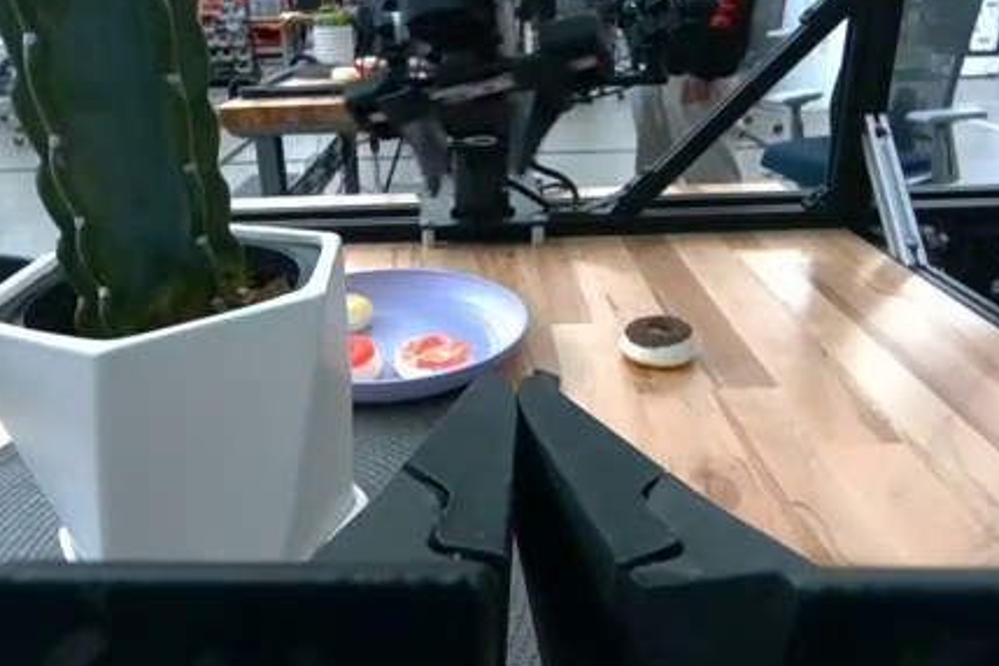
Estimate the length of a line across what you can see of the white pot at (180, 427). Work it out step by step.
Actual span ≈ 12.3 cm
Edges: (1, 416), (347, 386)
Apparent span = sqrt((347 - 1)^2 + (416 - 386)^2) = 347 px
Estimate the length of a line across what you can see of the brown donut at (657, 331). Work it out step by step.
Actual span ≈ 4.3 cm
Edges: (627, 336), (690, 327)
Apparent span = sqrt((690 - 627)^2 + (336 - 327)^2) = 64 px
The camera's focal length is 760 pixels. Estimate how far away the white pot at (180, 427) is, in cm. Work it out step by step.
Depth = focal length * actual span / apparent span = 760 * 12.3 / 347 = 26.9 cm
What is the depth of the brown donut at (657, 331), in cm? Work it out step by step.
Depth = focal length * actual span / apparent span = 760 * 4.3 / 64 = 51.1 cm
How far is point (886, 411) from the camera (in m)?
0.430
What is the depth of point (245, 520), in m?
0.280
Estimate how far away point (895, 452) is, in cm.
38.8
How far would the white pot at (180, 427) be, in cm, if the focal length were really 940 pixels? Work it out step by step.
Depth = focal length * actual span / apparent span = 940 * 12.3 / 347 = 33.3 cm
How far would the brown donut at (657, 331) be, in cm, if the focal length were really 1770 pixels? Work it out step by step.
Depth = focal length * actual span / apparent span = 1770 * 4.3 / 64 = 118.9 cm
